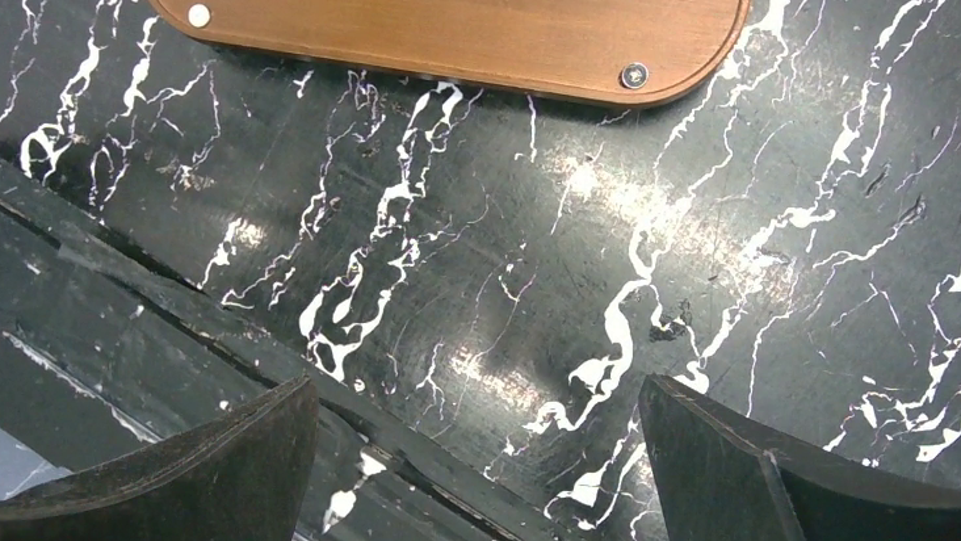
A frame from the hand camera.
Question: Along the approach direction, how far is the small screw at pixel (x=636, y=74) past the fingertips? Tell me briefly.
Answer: The small screw at pixel (x=636, y=74): 16.8 centimetres.

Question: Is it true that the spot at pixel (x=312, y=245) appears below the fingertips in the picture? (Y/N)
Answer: N.

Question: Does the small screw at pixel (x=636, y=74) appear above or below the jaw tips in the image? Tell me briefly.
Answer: In the image, the small screw at pixel (x=636, y=74) is above the jaw tips.

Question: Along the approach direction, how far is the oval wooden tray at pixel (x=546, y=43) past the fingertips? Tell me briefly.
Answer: The oval wooden tray at pixel (x=546, y=43): 18.4 centimetres.

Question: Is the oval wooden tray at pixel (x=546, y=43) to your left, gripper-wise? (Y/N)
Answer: N

